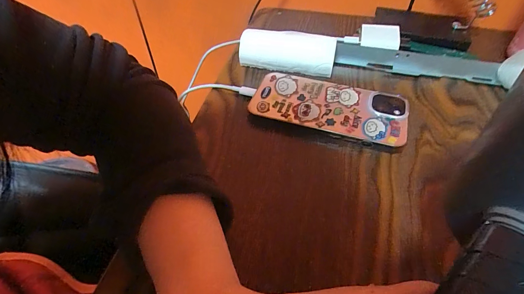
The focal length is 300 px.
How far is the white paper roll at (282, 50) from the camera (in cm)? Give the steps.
Opposite edges: (239, 45), (334, 57)
Physical size ~ 10.1 cm
Size in pixels = sqrt((334 - 239)**2 + (57 - 45)**2) = 96 px
Depth = focal length * physical size / size in pixels = 300 * 10.1 / 96 = 31.6 cm
